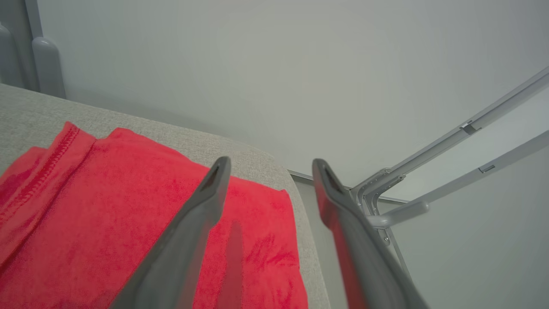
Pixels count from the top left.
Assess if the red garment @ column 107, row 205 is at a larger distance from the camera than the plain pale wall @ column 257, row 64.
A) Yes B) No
B
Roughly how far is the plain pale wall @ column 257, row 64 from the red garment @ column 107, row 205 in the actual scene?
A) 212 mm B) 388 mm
B
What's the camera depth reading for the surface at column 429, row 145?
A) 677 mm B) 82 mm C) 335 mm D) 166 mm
A
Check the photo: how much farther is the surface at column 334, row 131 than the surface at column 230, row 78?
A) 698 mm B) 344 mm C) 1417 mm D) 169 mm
D
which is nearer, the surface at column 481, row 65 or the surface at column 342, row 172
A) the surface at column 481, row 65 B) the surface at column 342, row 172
A
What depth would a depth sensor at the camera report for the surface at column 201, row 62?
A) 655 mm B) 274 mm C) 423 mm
C
